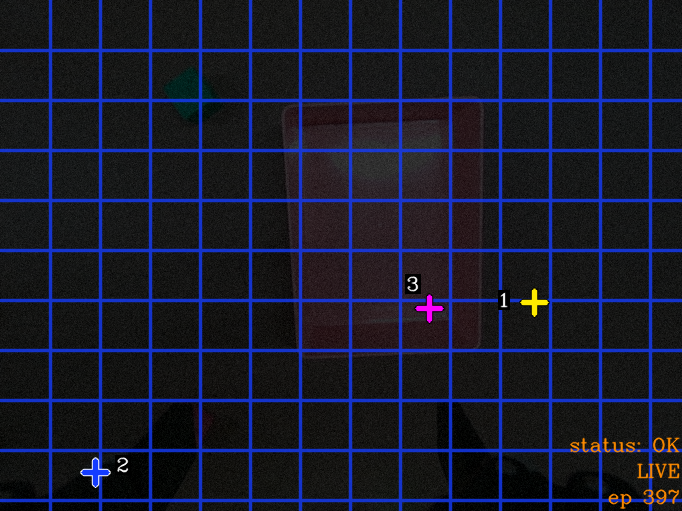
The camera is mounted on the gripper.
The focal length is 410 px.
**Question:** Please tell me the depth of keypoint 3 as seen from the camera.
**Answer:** 0.635 metres

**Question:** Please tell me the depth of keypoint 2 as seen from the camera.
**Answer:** 0.103 metres

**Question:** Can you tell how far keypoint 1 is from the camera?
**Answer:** 0.631 metres

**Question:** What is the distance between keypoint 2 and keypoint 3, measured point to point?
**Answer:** 0.567 metres

